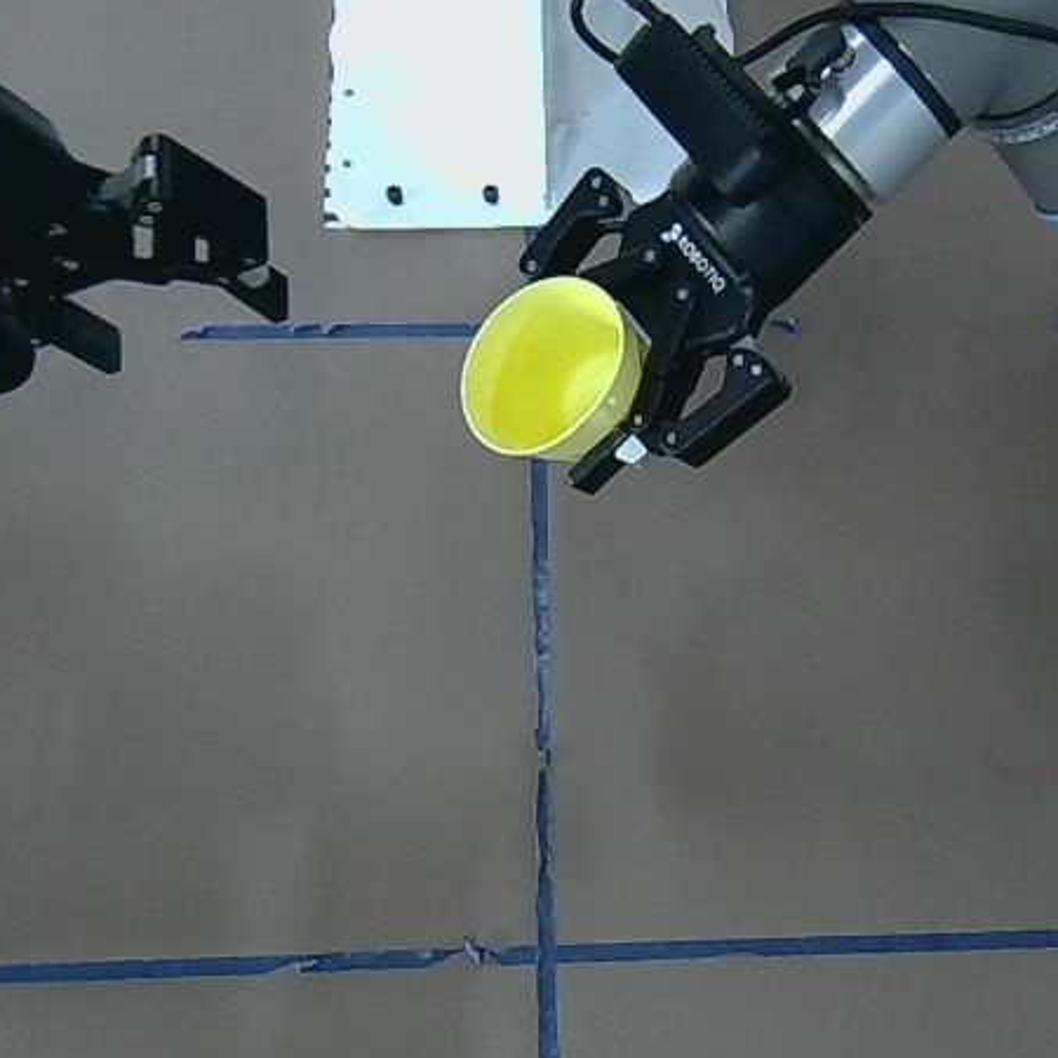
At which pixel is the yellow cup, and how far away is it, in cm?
(541, 346), 76.3 cm
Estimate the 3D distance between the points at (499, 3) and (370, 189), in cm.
13.8
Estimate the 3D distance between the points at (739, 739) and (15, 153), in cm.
46.6
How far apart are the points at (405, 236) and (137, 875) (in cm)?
44.2
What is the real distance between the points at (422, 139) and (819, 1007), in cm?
61.0
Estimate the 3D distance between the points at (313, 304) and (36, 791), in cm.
35.0
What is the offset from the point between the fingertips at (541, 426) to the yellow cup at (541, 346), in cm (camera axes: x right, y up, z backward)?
-0.1, 3.9, -0.9
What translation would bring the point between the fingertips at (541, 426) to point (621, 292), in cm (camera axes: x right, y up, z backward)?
3.8, 5.6, 2.3
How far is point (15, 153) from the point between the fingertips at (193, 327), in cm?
14.5
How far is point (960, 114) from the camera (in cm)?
68.1
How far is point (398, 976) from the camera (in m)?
0.827
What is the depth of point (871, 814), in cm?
87.6
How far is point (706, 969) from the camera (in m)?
0.836
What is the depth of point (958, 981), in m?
0.841
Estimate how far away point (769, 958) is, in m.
0.838
